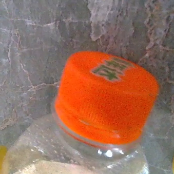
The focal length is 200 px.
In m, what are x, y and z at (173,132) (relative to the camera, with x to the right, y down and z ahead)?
(0.037, 0.019, 0.085)

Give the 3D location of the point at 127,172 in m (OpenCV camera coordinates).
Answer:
(0.017, 0.035, 0.084)

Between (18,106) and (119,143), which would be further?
(18,106)

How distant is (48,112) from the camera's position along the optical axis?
105 mm

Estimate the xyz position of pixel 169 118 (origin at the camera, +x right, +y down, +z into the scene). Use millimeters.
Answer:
(34, 13, 83)

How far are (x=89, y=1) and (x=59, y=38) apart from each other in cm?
2.0

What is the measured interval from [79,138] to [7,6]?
2.43 inches

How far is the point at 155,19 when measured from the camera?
0.066m

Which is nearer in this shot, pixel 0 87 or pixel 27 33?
pixel 27 33

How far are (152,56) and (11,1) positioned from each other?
0.061m

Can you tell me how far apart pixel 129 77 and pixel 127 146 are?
2.7 cm

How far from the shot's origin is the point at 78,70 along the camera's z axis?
0.068 metres

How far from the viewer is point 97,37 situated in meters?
0.077

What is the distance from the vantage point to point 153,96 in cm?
6.8

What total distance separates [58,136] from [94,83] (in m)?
0.030

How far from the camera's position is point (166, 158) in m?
0.093

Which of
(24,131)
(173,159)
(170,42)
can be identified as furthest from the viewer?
(24,131)

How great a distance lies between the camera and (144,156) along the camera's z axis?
9.1cm

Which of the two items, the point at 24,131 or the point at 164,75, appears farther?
the point at 24,131

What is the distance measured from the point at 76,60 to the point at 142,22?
0.027 metres

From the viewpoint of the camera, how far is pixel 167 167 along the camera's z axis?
96mm

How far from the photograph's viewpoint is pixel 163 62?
72 mm

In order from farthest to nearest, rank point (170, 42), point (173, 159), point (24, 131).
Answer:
point (24, 131) → point (173, 159) → point (170, 42)
